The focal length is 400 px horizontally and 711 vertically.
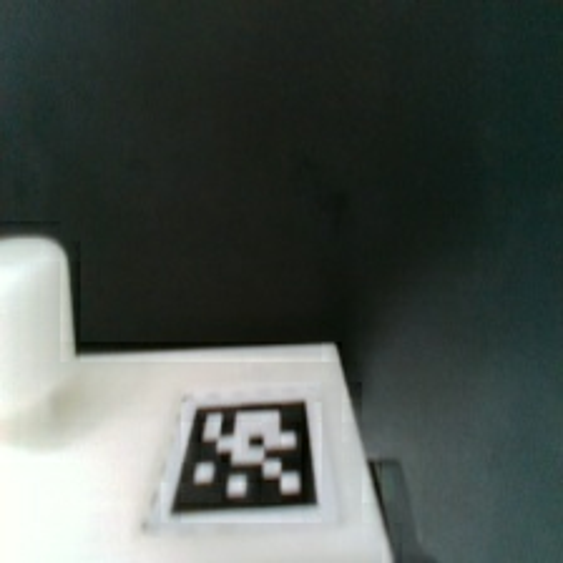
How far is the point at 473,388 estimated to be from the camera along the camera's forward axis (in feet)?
0.31

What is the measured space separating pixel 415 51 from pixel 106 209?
0.221ft

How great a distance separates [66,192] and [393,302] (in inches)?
2.84

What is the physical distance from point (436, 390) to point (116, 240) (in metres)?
0.08

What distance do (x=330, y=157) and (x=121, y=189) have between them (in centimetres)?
4.4

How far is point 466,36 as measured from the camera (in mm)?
83

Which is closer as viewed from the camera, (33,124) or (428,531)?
(33,124)

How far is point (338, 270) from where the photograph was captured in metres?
0.09

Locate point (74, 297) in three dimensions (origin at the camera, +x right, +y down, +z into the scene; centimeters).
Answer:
(-4.6, 0.3, 8.7)

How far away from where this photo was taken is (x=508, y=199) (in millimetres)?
89

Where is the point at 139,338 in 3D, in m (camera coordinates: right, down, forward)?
(-0.033, 0.008, 0.089)

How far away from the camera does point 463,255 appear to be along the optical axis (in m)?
0.09

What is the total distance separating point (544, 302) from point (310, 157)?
5.9cm

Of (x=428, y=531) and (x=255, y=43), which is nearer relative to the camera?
(x=255, y=43)

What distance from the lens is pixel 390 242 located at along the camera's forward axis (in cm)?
8.9

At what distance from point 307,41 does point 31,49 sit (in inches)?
2.16

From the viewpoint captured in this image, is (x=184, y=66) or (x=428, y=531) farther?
(x=428, y=531)

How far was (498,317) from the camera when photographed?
0.306 feet

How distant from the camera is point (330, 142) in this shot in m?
0.09

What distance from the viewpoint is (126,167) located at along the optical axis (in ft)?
0.27

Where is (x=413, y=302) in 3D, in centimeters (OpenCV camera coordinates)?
(2.9, 0.3, 9.2)
